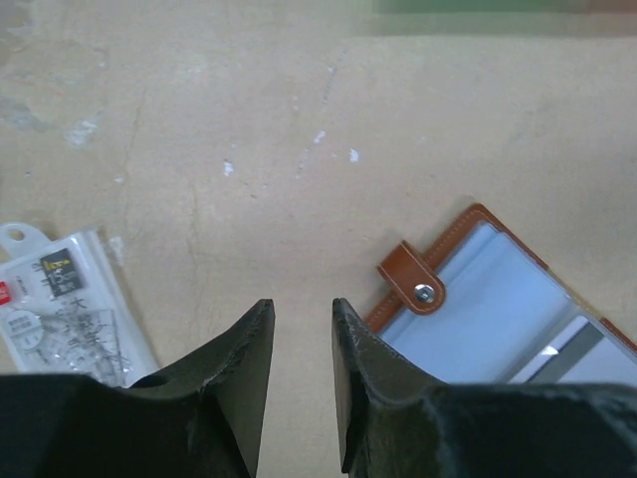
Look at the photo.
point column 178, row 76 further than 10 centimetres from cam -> yes
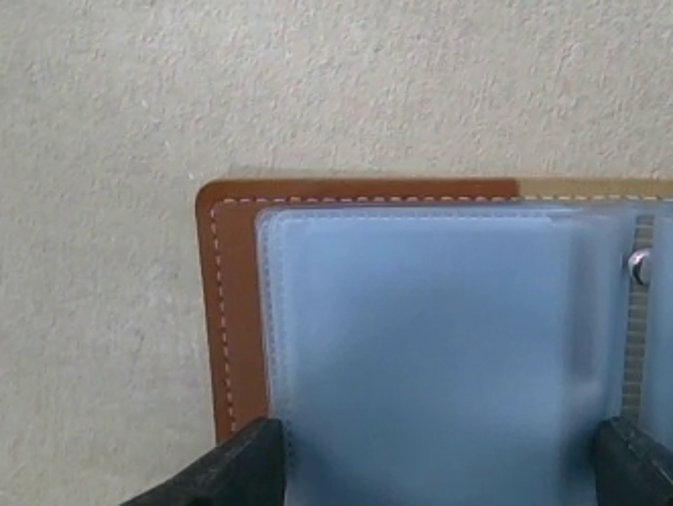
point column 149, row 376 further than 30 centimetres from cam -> no
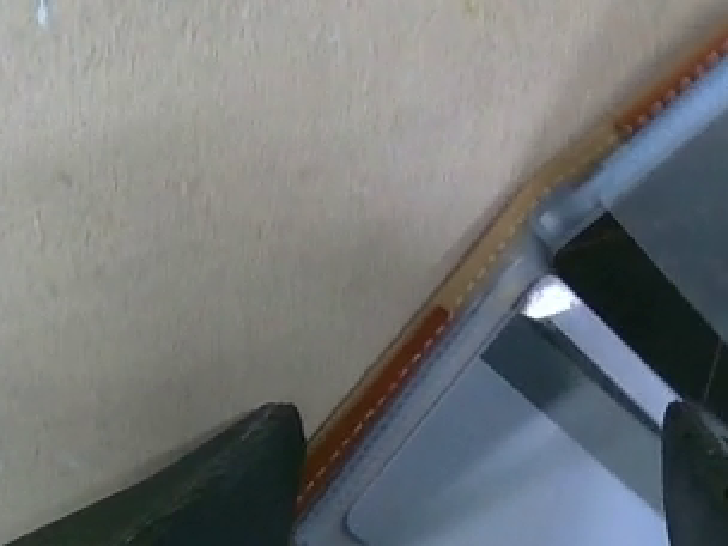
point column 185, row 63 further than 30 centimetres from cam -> no
